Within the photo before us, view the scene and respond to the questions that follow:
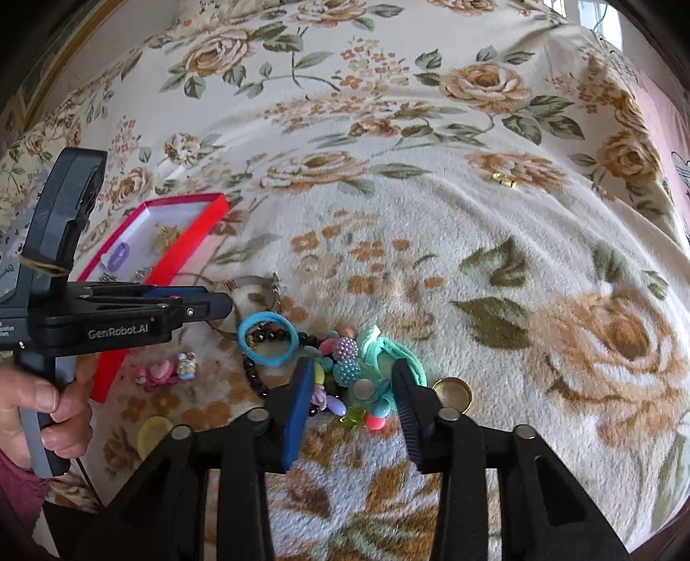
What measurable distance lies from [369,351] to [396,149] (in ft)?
0.943

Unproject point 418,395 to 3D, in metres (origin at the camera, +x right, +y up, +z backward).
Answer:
(0.025, -0.036, -0.088)

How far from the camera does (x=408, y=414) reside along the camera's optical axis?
0.085 metres

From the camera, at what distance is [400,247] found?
0.637 feet

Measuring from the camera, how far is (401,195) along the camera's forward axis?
235 millimetres

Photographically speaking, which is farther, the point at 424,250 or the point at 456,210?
the point at 456,210

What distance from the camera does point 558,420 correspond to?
93mm

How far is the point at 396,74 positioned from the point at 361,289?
1.534ft

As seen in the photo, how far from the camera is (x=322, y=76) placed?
0.381 m

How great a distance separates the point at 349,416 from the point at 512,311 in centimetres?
11.4

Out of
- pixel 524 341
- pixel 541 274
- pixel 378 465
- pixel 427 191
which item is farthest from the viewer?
pixel 427 191

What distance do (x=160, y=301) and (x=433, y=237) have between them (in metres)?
0.197

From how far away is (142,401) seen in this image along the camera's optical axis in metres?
0.139

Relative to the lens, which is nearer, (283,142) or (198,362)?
(198,362)

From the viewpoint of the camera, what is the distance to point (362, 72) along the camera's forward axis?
1.231 feet

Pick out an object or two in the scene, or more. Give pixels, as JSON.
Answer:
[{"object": "beaded teal hair tie", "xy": [367, 367]}]

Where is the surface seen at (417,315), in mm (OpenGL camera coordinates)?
(40, -12, -155)

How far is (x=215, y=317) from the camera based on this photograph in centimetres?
17.3
